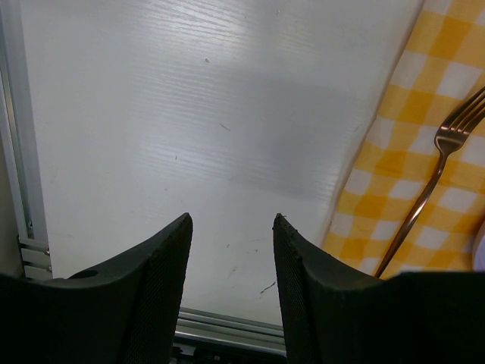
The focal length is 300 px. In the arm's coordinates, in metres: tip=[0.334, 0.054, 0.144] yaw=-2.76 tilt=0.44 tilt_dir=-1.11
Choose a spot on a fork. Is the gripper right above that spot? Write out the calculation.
Fork: at (430, 188)
Spot straight below the gripper: (242, 139)
Error right in the picture ≈ 0.175 m
Error up in the picture ≈ -0.042 m
Picture right, in the arm's axes = (cos(yaw), sin(yaw)) = (cos(-2.76), sin(-2.76)) = (-0.928, -0.372)
Picture up, in the arm's axes = (-sin(yaw), cos(yaw)) = (0.372, -0.928)
Move = error right × picture right + error up × picture up = 0.175 × (-0.928, -0.372) + (-0.042) × (0.372, -0.928) = (-0.178, -0.026) m
Goal = tip + move = (0.334, 0.054) + (-0.178, -0.026) = (0.156, 0.028) m
Length of the move = √((-0.178)² + (-0.026)²) = 0.180 m
Lined up (within 0.02 m)? 0.180 ≥ 0.02, so no
